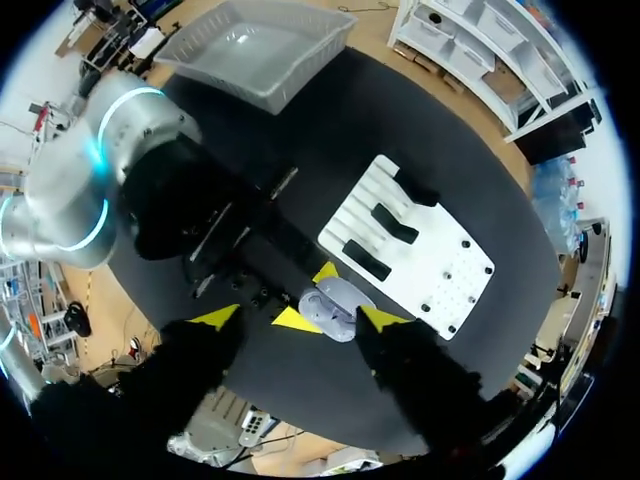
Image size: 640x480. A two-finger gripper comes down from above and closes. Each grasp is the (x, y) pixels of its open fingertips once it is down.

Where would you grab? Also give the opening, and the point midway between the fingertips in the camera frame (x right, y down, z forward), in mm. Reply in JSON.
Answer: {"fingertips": [[353, 270], [372, 245]], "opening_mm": 41, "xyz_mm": [74, 33, 273]}

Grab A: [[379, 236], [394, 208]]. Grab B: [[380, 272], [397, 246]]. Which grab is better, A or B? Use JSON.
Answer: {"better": "A", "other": "misses"}

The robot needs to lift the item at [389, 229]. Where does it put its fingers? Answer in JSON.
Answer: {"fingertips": [[380, 237], [397, 211]]}

